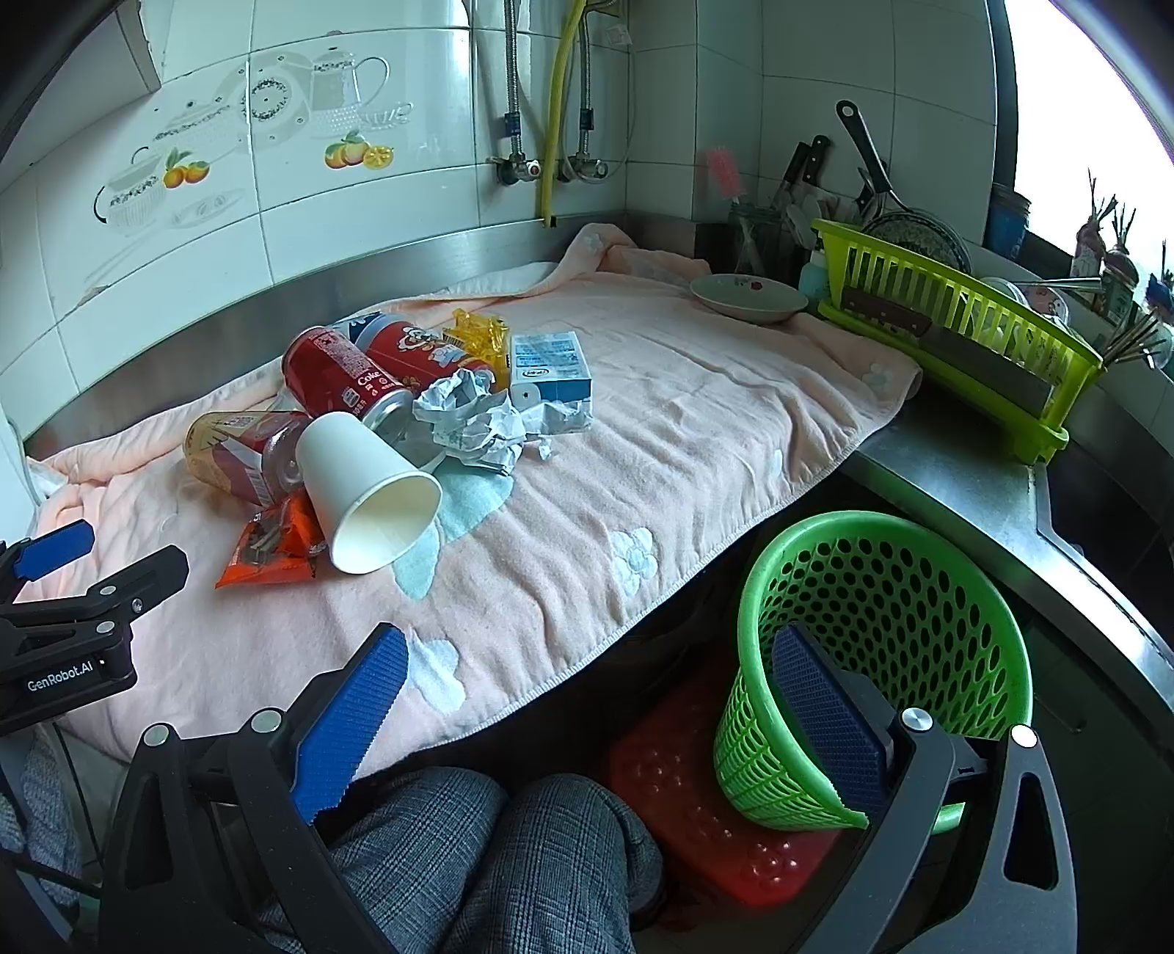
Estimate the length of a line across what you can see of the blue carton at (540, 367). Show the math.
Actual size ≈ 6.3 cm
Edges: (512, 367), (588, 367)
Apparent size = 588 − 512 = 76 px
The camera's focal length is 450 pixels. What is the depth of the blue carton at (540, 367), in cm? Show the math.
Distance from the camera = focal length × actual size / apparent size = 450 × 6.3 / 76 = 37.3 cm
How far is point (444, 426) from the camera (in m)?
0.260
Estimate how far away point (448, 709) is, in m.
0.203
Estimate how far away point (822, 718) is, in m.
0.079
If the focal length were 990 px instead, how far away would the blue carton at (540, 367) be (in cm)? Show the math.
Distance from the camera = focal length × actual size / apparent size = 990 × 6.3 / 76 = 82.1 cm
